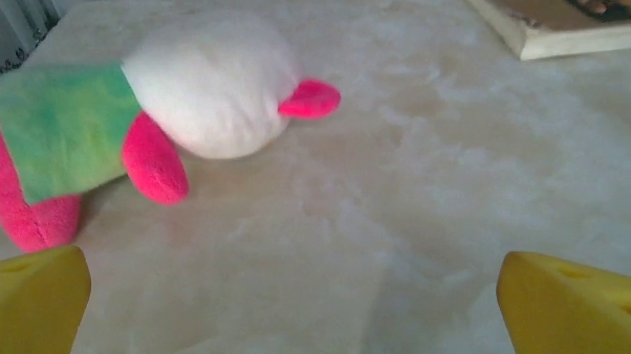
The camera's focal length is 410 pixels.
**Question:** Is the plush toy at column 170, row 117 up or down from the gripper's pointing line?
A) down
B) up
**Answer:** A)

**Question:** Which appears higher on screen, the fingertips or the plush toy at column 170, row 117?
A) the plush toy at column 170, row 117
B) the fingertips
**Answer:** A)

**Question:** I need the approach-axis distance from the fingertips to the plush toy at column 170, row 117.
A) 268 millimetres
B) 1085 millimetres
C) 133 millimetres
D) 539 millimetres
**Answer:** C)

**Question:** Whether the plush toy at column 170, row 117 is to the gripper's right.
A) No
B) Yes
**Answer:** A)

